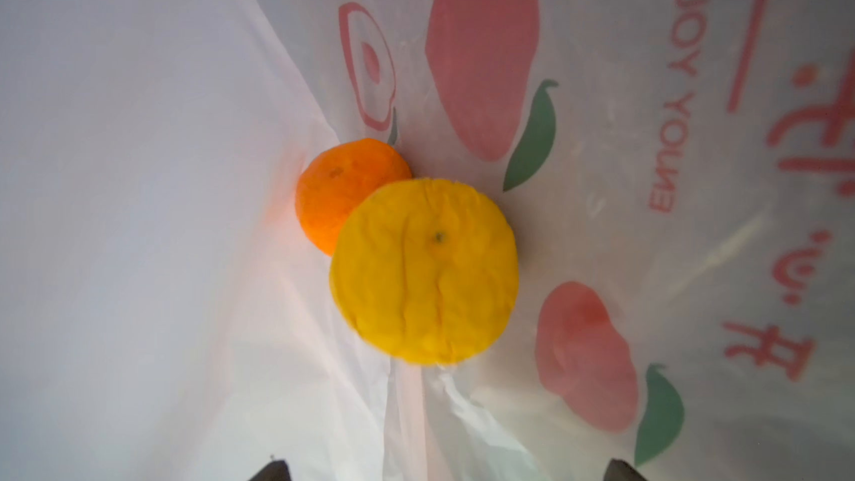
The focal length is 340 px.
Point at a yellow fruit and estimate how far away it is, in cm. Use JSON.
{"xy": [425, 272], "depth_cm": 11.3}
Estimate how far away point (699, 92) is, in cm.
6.8
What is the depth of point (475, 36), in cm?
10.5
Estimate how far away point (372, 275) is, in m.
0.11
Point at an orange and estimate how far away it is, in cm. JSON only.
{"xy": [341, 188], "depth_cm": 14.8}
